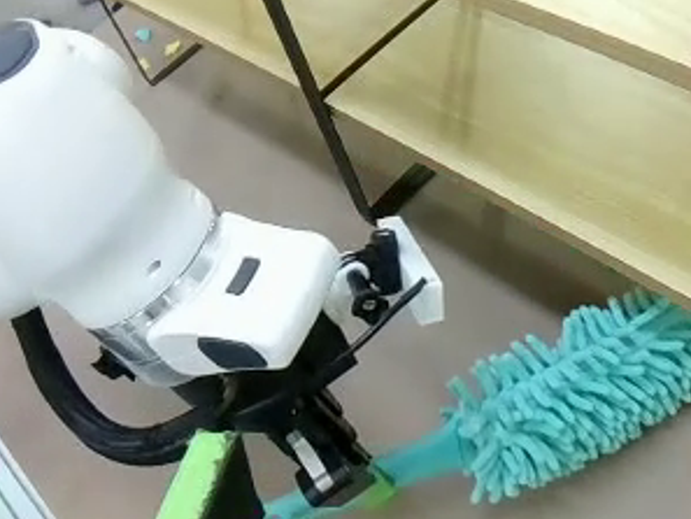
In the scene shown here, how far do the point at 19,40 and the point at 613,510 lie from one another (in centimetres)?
48.7

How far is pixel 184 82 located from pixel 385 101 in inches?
17.21

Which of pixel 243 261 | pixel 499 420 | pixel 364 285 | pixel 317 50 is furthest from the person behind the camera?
pixel 317 50

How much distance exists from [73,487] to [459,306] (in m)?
0.38

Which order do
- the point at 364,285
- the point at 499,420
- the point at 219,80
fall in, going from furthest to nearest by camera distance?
the point at 219,80 → the point at 499,420 → the point at 364,285

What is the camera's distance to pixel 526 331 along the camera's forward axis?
675 millimetres

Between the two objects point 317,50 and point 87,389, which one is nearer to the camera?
point 317,50

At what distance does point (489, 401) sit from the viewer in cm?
52.7

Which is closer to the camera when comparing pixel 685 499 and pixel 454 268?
pixel 685 499

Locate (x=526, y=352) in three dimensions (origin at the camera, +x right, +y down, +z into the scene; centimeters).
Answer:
(11.9, 6.2, 54.6)

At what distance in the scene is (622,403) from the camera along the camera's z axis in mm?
526

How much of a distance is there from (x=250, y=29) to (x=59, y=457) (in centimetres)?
43.3

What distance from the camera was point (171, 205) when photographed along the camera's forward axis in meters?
0.38

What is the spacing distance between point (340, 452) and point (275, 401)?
49 mm

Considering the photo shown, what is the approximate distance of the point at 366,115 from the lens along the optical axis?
0.65 metres

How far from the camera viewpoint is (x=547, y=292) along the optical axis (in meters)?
0.69

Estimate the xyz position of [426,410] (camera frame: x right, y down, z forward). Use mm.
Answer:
(63, 121, 661)

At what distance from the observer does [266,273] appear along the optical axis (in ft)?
1.24

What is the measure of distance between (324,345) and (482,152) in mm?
227

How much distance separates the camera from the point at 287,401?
1.418 feet

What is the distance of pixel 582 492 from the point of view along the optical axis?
22.90 inches

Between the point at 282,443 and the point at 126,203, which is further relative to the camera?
the point at 282,443

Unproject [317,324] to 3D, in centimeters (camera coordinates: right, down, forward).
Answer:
(-1.4, 3.2, 41.8)
